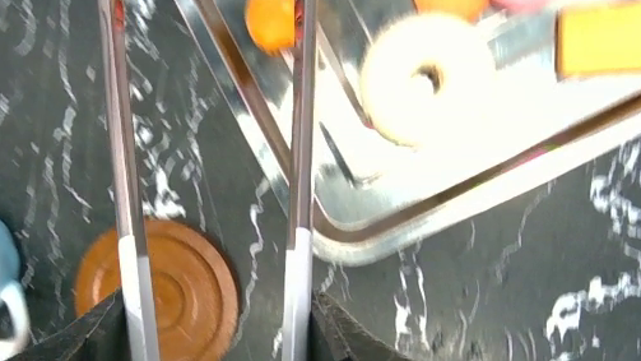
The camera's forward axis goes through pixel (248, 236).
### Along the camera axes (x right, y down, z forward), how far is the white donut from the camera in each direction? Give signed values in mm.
95, -99, 283

